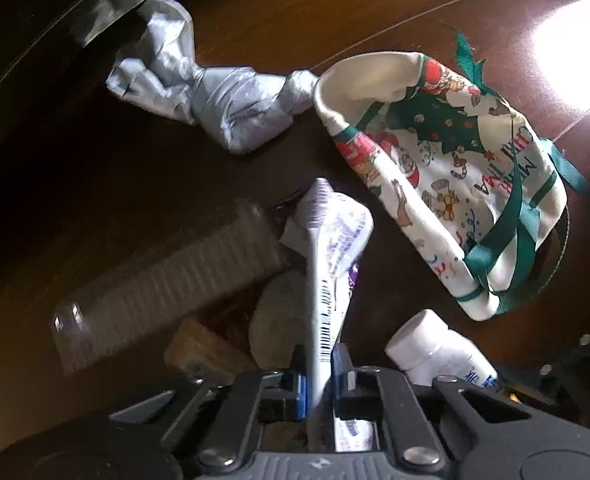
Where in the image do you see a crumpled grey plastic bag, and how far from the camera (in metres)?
(211, 95), 0.185 metres

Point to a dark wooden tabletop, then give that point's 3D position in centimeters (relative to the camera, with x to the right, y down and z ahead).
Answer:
(253, 15), at (-3.2, -16.1, 21.3)

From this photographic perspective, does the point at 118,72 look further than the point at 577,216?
No

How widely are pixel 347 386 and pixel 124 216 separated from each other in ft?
0.620

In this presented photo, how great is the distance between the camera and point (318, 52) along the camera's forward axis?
0.217 metres

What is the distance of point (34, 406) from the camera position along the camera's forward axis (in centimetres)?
22.5

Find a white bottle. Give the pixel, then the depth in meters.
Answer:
[436,352], 0.179 meters

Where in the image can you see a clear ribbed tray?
(174, 282)

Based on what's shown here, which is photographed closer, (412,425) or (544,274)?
(412,425)

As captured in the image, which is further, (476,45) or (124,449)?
(476,45)

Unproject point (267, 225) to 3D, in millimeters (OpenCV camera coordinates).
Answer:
(-17, -9, 214)

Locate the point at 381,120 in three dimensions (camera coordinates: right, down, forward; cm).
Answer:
(5.0, -7.2, 19.5)

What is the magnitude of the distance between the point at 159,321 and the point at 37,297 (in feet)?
0.378

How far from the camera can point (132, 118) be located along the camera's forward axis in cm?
21.4

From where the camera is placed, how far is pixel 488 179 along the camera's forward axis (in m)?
0.201

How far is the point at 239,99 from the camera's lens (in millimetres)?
189

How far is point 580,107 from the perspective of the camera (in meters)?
0.225

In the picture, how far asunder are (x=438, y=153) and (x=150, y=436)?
210 millimetres

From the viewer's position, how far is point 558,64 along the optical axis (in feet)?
0.732

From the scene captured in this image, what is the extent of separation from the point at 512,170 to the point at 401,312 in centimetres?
12.6

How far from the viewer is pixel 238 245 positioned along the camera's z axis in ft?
0.704
